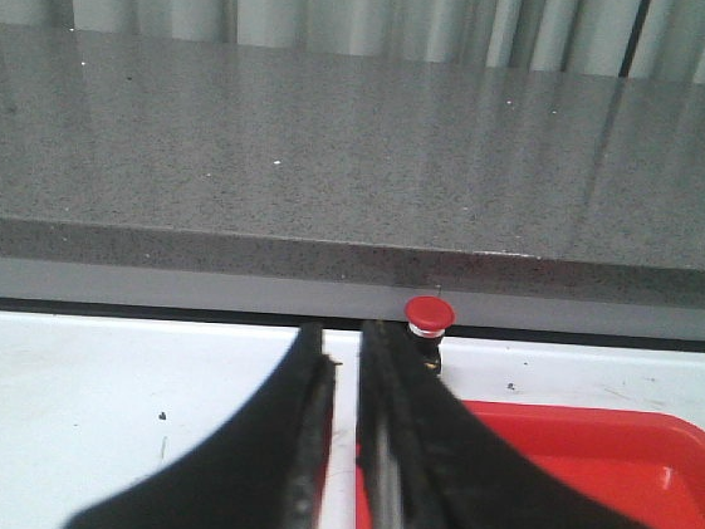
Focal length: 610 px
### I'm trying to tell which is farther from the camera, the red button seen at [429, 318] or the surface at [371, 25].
surface at [371, 25]

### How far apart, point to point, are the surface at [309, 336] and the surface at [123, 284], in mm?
489

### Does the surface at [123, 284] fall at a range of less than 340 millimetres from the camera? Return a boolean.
false

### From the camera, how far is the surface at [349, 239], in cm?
53.4

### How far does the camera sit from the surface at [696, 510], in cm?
43.5

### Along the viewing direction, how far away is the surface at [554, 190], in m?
0.656

